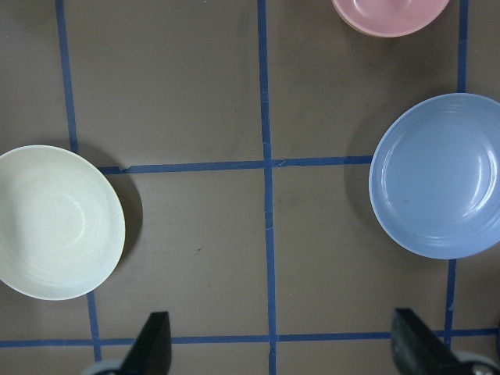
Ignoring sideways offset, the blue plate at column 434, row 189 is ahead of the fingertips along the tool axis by 30.3 cm.
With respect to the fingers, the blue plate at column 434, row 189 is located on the right.
